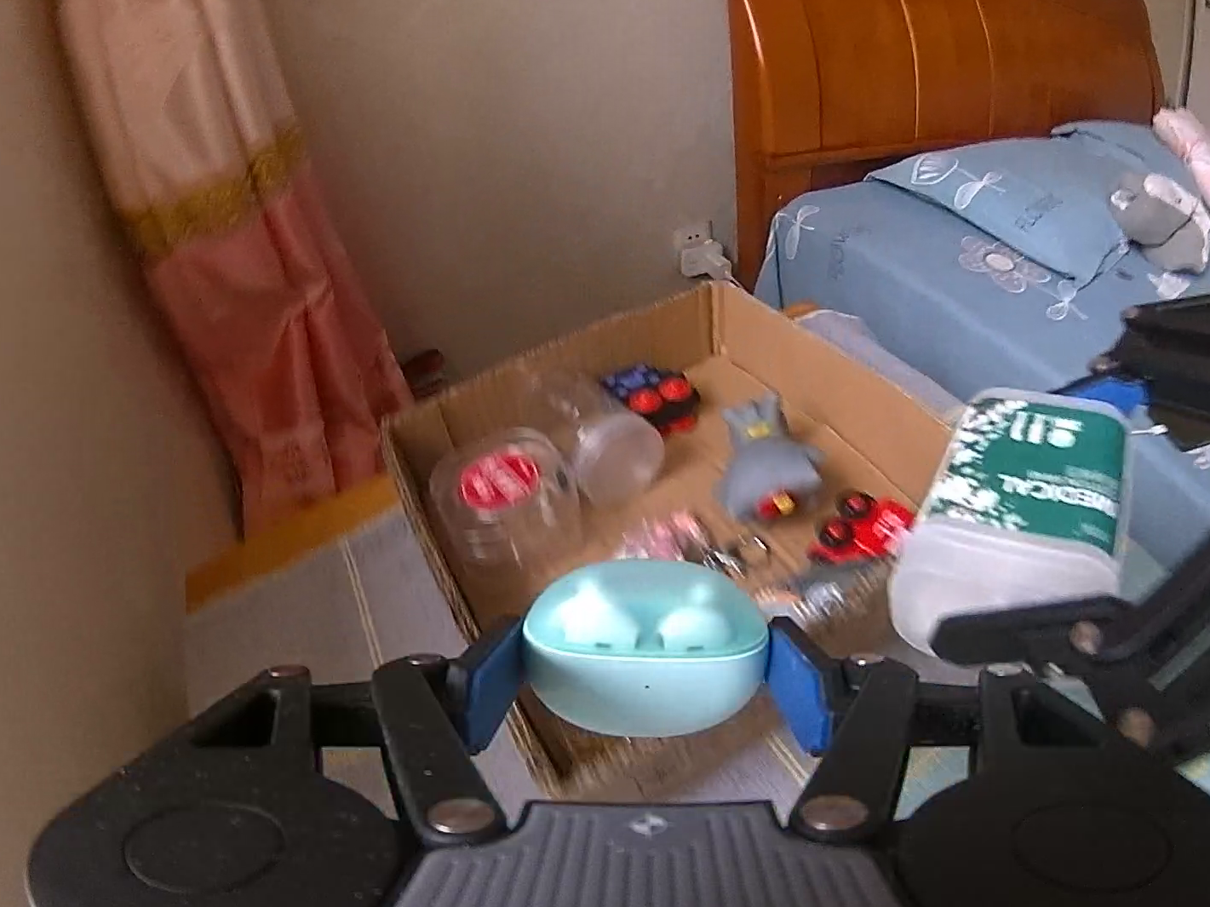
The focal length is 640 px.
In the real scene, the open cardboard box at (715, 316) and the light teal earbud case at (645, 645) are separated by 35 cm, point to point.
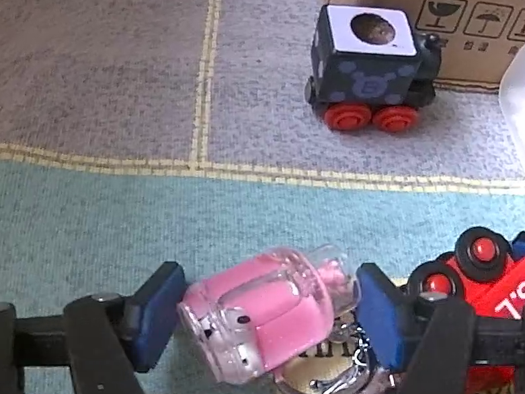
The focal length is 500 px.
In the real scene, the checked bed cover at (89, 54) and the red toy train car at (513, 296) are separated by 20 cm, point to point.
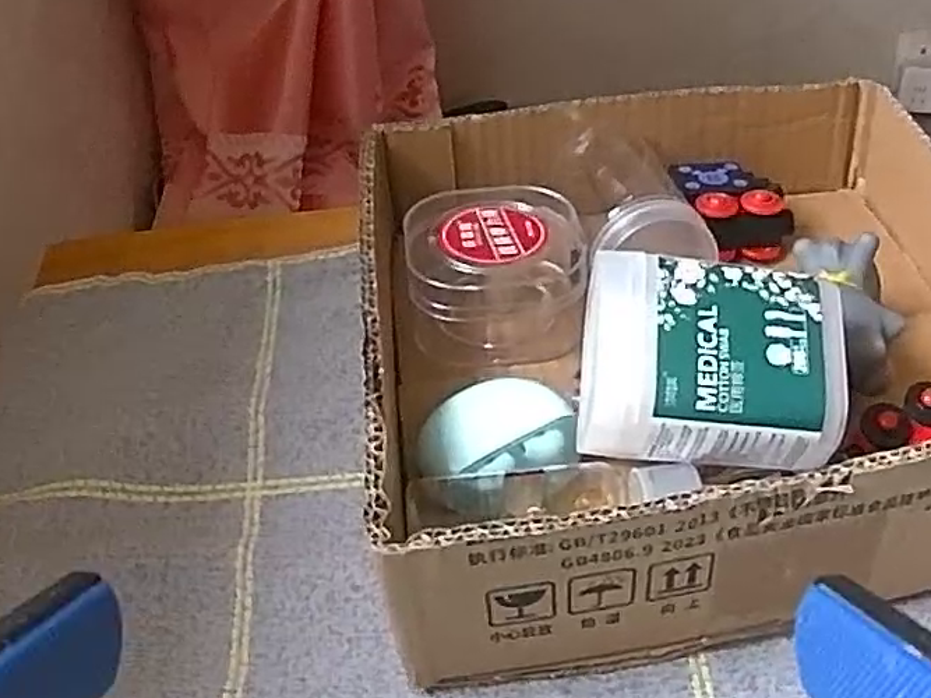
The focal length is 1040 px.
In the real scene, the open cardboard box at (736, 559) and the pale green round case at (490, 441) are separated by 10 cm, point to point.
